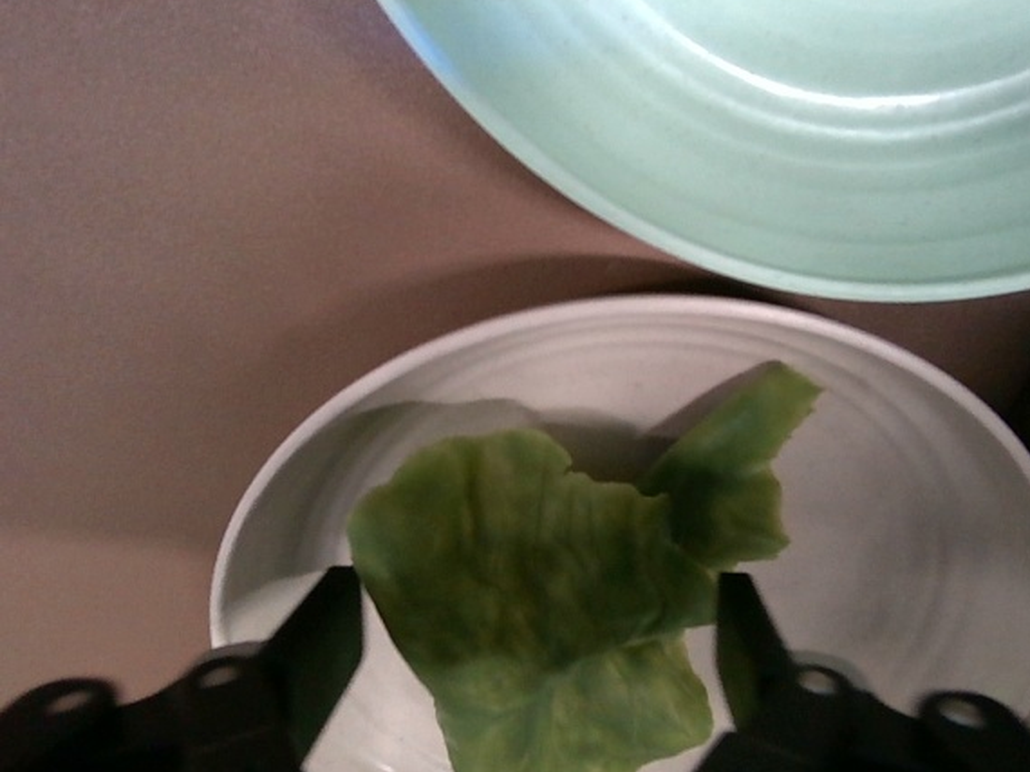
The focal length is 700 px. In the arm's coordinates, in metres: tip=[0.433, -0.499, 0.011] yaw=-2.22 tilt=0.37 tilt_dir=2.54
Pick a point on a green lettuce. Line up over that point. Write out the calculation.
Green lettuce: at (544, 595)
Where the gripper would land: (539, 614)
Error right in the image: about 0.003 m
Error up in the image: about 0.025 m
Image right, in the arm's axes = (cos(yaw), sin(yaw)) = (cos(-2.22), sin(-2.22)) = (-0.605, -0.797)
Image up, in the arm's axes = (-sin(yaw), cos(yaw)) = (0.797, -0.605)
Move = error right * image right + error up * image up = 0.003 * (-0.605, -0.797) + 0.025 * (0.797, -0.605) = (0.018, -0.018) m
New position = tip + move = (0.433, -0.499) + (0.018, -0.018) = (0.451, -0.517) m
Distance to move = sqrt(0.018^2 + (-0.018)^2) = 0.025 m
Already lined up (within 0.02 m)? 0.025 >= 0.02, so no
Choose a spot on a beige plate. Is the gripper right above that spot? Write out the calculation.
Beige plate: at (904, 451)
Where the gripper would land: (539, 614)
Error right in the image: about 0.083 m
Error up in the image: about 0.036 m
Image right, in the arm's axes = (cos(yaw), sin(yaw)) = (cos(-2.22), sin(-2.22)) = (-0.605, -0.797)
Image up, in the arm's axes = (-sin(yaw), cos(yaw)) = (0.797, -0.605)
Move = error right * image right + error up * image up = 0.083 * (-0.605, -0.797) + 0.036 * (0.797, -0.605) = (-0.022, -0.088) m
New position = tip + move = (0.433, -0.499) + (-0.022, -0.088) = (0.411, -0.587) m
Distance to move = sqrt((-0.022)^2 + (-0.088)^2) = 0.091 m
Lined up (within 0.02 m)? 0.091 >= 0.02, so no
